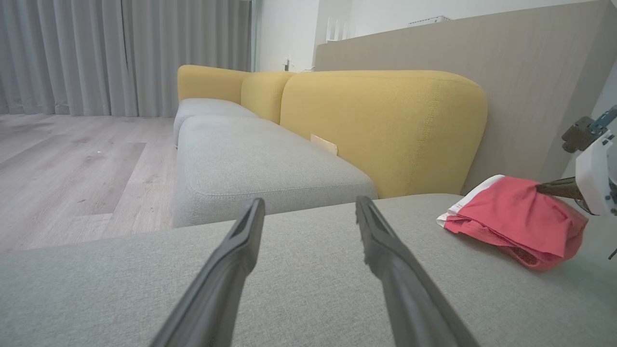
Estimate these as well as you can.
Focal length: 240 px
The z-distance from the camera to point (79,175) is 1.25 metres.
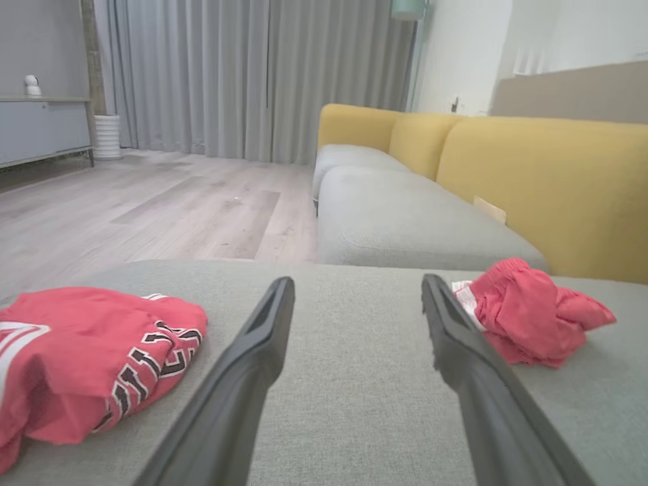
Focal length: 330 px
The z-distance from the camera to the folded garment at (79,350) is 0.23 metres.
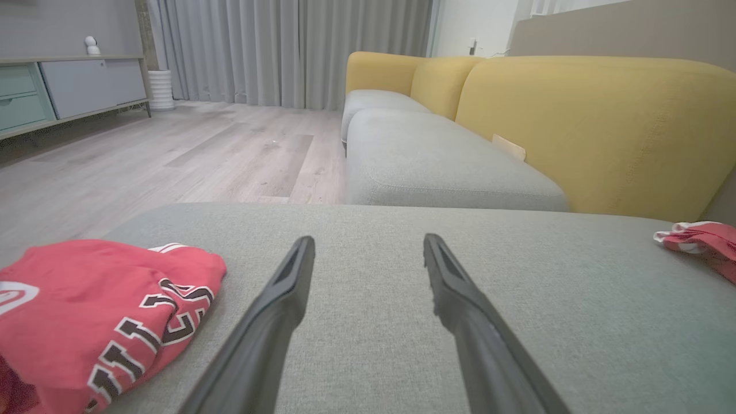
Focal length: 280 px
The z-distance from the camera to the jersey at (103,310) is 0.18 metres.
